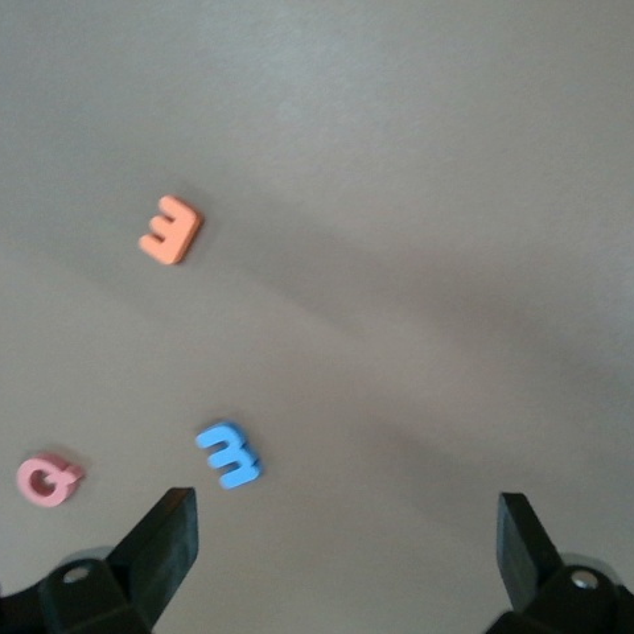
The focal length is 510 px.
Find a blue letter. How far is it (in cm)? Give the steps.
Position in the image: (229, 455)
Edge pixels: (213, 426), (245, 482)
Apparent size = √((245 − 213)² + (482 − 426)²) = 64 px
Actual size ≈ 3.7 cm
Depth = focal length × actual size ÷ apparent size = 510 × 3.7 ÷ 64 = 29.5 cm
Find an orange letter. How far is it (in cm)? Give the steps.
Position in the image: (169, 229)
Edge pixels: (156, 259), (185, 203)
Apparent size = √((185 − 156)² + (259 − 203)²) = 63 px
Actual size ≈ 3.4 cm
Depth = focal length × actual size ÷ apparent size = 510 × 3.4 ÷ 63 = 27.5 cm
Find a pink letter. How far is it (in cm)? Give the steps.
Position in the image: (46, 480)
Edge pixels: (22, 465), (71, 492)
Apparent size = √((71 − 22)² + (492 − 465)²) = 56 px
Actual size ≈ 3.4 cm
Depth = focal length × actual size ÷ apparent size = 510 × 3.4 ÷ 56 = 31.0 cm
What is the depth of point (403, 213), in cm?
25.1
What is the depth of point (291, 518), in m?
0.30
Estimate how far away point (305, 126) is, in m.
0.25
